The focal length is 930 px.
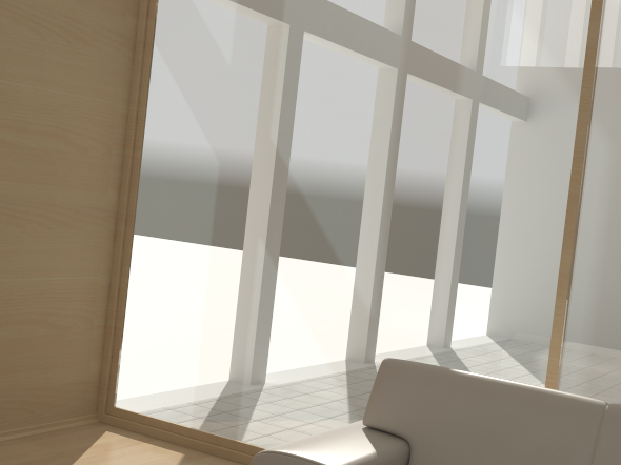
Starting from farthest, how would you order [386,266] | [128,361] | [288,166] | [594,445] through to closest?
[128,361]
[288,166]
[386,266]
[594,445]

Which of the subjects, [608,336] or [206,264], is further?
[206,264]

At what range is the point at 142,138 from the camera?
17.8ft

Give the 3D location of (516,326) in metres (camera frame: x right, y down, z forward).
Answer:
(0.93, 0.43, 4.21)

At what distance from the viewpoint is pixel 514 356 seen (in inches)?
166

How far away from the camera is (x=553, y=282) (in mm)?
4128

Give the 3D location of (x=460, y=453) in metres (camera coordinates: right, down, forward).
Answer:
(0.54, 0.80, 3.34)

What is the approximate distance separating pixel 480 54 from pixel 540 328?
130 centimetres

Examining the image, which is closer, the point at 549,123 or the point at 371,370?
the point at 549,123

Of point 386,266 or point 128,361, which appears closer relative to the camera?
point 386,266

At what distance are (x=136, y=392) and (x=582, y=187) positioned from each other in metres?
2.80

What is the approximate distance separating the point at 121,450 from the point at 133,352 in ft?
2.13

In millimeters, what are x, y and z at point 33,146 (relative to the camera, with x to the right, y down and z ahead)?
(-1439, -445, 4886)

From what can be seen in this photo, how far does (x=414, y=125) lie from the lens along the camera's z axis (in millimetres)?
4513

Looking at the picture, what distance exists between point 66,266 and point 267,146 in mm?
1306

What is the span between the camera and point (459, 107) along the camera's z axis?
4393 millimetres

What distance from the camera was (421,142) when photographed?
4490mm

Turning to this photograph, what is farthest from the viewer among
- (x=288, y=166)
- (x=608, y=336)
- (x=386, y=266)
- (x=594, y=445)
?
(x=288, y=166)

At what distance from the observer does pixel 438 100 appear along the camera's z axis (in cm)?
445

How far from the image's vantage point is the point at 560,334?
4077 mm

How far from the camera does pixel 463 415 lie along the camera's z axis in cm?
339

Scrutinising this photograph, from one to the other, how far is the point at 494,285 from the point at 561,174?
59 centimetres

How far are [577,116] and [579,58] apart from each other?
0.84 ft
